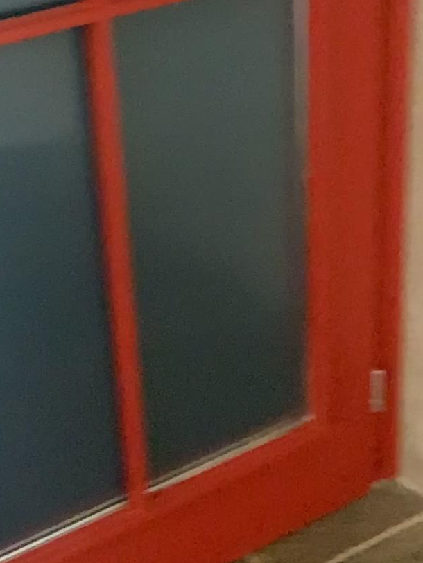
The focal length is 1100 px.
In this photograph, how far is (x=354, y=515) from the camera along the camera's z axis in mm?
2227

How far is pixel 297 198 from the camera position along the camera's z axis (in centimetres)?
192

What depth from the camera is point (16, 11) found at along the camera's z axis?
1.43 metres

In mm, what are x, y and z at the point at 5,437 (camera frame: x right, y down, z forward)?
(-323, 244, 1752)

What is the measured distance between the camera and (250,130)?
1.80 metres

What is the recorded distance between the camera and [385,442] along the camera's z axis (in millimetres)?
2243

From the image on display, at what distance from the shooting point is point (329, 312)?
2038mm

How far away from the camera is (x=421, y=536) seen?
2.16 meters

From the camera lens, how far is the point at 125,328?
67.6 inches

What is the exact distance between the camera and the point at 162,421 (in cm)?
192

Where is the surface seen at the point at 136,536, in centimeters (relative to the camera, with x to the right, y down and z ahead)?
(-13, 43, 196)
